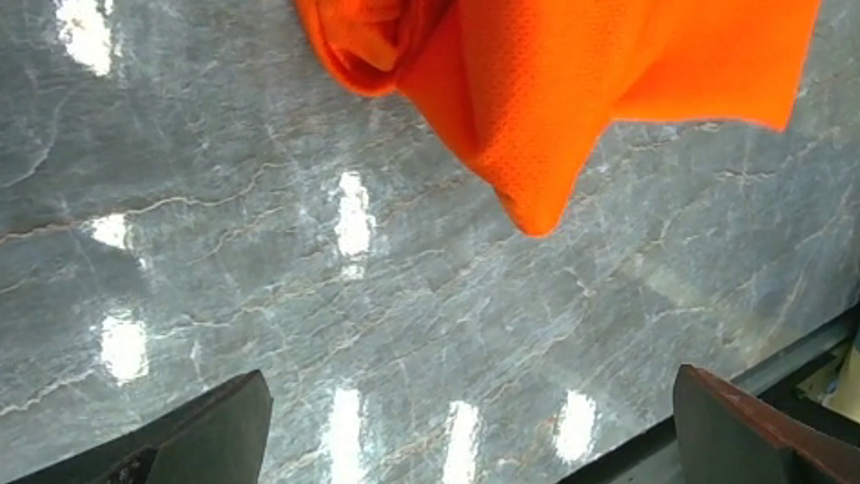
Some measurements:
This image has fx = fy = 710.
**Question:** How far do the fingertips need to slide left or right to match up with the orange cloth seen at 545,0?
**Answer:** Looks like 0.6 inches right.

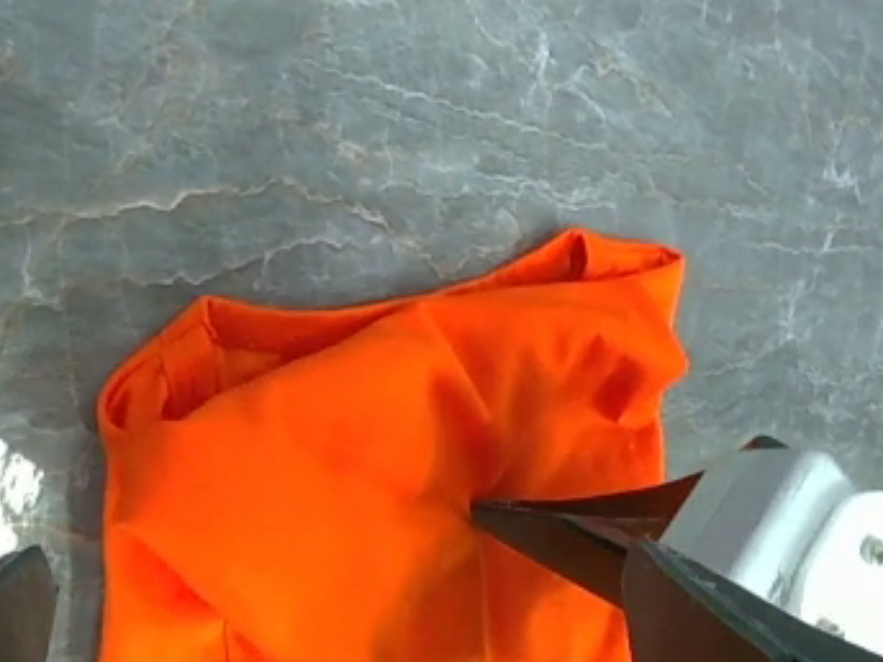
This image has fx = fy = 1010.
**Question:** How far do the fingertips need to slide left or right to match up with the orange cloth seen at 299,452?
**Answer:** Looks like 0.4 inches left.

